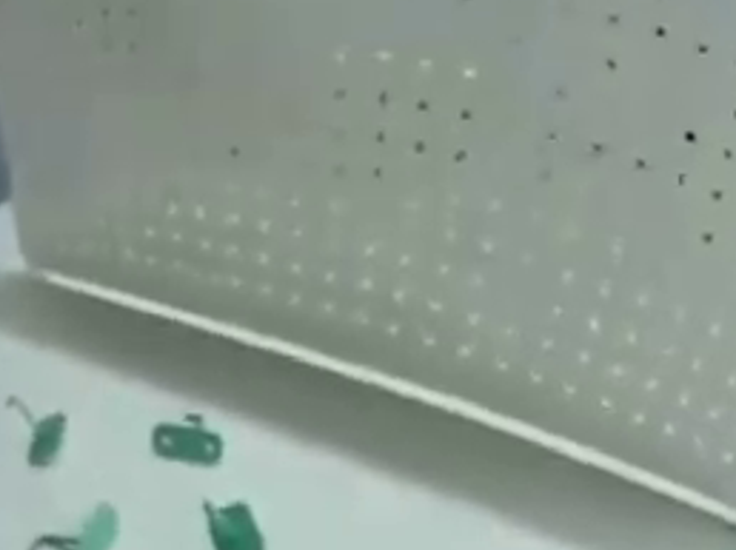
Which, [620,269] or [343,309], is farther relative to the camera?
[343,309]

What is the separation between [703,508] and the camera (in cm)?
37.4

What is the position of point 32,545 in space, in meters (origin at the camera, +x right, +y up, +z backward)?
(-0.177, -0.143, -0.263)

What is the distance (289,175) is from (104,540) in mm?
259

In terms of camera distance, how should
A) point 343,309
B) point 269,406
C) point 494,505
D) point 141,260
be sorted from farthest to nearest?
point 141,260
point 343,309
point 269,406
point 494,505

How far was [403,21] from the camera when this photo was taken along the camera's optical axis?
0.34 meters

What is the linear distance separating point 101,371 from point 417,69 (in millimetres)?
307

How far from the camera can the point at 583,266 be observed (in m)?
0.36

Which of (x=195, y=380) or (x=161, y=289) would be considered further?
(x=161, y=289)

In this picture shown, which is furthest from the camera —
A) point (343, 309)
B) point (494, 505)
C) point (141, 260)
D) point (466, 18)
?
point (141, 260)

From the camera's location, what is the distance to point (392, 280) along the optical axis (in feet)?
1.34

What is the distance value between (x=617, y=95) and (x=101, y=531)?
377mm

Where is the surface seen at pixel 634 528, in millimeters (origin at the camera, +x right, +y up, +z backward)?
(186, -148, -349)

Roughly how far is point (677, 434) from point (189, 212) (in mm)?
384

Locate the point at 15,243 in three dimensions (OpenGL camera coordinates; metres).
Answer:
(-0.393, 0.052, -0.609)

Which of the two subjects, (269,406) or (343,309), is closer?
(269,406)

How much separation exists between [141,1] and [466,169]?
0.25m

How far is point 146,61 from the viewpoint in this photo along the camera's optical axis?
1.319 feet

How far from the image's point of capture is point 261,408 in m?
0.40

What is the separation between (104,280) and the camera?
0.51 metres

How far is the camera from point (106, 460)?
33.3 centimetres

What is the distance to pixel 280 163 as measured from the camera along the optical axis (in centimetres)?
40.3

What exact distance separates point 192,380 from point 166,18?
264 millimetres
